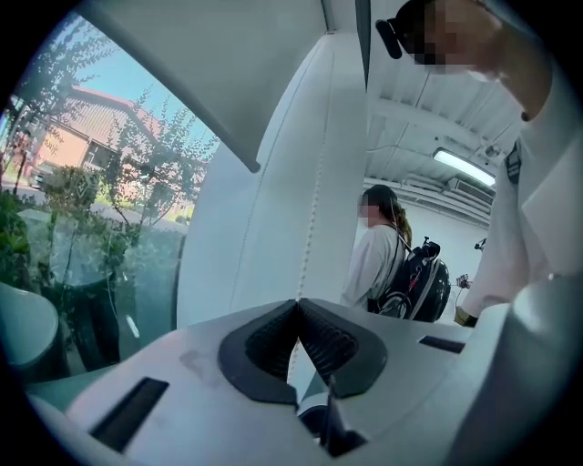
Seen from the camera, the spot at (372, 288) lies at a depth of 0.481m.
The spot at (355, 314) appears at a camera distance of 0.069m.
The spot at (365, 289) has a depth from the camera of 0.481m.
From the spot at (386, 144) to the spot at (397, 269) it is 2.042m.
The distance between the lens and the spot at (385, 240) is 0.480m.
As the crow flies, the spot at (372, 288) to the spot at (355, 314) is 0.528m.
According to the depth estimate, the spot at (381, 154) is 1.804m from the camera.
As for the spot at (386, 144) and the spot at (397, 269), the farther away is the spot at (386, 144).
